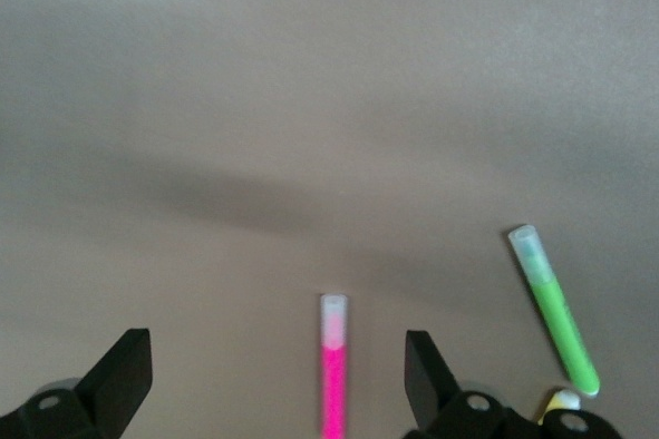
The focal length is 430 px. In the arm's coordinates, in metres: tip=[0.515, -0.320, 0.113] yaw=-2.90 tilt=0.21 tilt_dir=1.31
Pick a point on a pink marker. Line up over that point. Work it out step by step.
Pink marker: pixel (332, 303)
Going straight down, the gripper lands at: (308, 240)
Offset right in the image ~ 0.016 m
Offset up in the image ~ -0.044 m
Image right, in the arm's axes = (cos(yaw), sin(yaw)) = (cos(-2.90), sin(-2.90)) = (-0.971, -0.239)
Image up, in the arm's axes = (-sin(yaw), cos(yaw)) = (0.239, -0.971)
Move = offset right * image right + offset up * image up = 0.016 * (-0.971, -0.239) + (-0.044) * (0.239, -0.971) = (-0.026, 0.039) m
Target = tip + move = (0.515, -0.320) + (-0.026, 0.039) = (0.489, -0.281) m
Distance to move = sqrt((-0.026)**2 + 0.039**2) = 0.047 m
Lined up before moving (within 0.02 m)? 0.047 >= 0.02, so no
